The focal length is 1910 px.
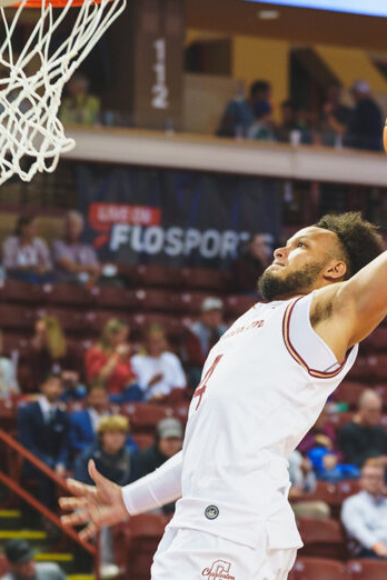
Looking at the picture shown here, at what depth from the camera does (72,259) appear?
18.3m

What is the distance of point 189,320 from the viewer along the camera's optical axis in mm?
17931

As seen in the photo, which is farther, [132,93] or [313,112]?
[313,112]

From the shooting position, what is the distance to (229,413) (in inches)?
197

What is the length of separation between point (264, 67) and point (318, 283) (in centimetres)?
1922

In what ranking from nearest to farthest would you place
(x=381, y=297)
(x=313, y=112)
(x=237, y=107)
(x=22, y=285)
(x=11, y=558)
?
(x=381, y=297) → (x=11, y=558) → (x=22, y=285) → (x=237, y=107) → (x=313, y=112)

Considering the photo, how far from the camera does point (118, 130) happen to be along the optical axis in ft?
65.1

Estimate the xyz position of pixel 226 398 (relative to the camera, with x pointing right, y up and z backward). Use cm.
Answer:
(9, -28, -502)

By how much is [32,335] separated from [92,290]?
3.14 ft

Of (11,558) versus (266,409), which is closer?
(266,409)

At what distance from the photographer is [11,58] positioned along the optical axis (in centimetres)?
812

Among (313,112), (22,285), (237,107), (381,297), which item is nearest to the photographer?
(381,297)

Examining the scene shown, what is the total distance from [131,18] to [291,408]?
15.8 metres

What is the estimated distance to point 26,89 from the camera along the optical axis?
745cm

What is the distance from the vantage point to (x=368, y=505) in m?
14.2

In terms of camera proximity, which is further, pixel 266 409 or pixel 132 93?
pixel 132 93

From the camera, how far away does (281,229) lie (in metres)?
21.0

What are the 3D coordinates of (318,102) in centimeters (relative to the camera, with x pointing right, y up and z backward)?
(162, 241, -2504)

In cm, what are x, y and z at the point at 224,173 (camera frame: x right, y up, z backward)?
(32, 122, -2044)

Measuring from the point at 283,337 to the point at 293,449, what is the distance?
0.31 m

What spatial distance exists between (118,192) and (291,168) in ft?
6.96

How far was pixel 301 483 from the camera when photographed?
14797mm

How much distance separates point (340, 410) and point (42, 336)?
2787 mm
